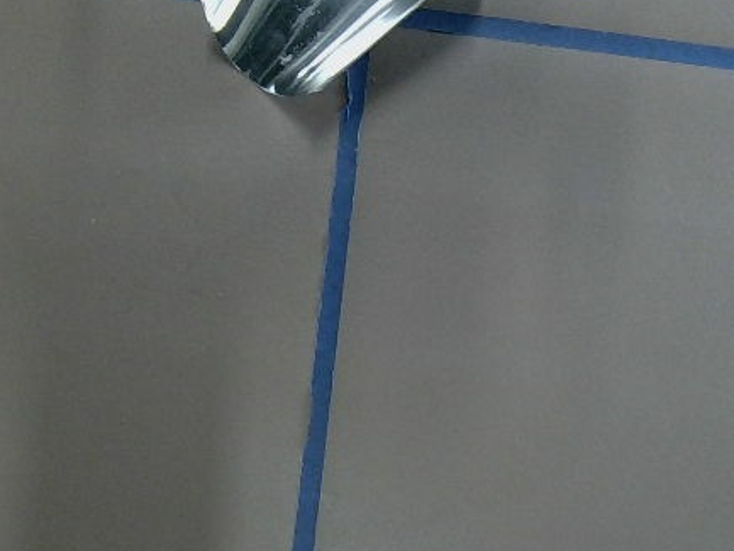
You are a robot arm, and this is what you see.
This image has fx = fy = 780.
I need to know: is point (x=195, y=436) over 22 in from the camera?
no
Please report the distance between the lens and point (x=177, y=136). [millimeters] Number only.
370
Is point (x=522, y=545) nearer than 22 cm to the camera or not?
no
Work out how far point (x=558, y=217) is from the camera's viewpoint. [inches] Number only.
15
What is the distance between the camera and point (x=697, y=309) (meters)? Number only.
0.37
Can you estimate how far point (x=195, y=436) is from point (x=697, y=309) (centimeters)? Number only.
25
